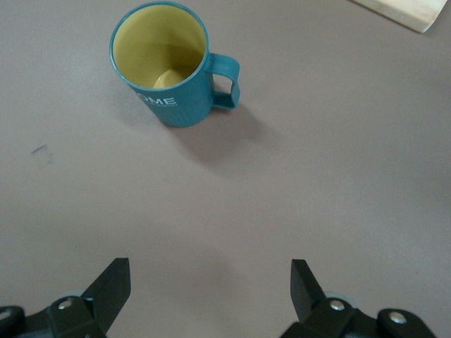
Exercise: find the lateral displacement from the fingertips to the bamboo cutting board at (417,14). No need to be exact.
Measured sideways from the fingers, the position of the bamboo cutting board at (417,14) is 9 inches to the right.
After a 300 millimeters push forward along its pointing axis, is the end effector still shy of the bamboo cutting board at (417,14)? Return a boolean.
False
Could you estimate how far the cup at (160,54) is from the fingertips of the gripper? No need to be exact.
The cup at (160,54) sits 9 inches from the gripper's fingertips.
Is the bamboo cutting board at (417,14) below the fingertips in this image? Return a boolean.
False.
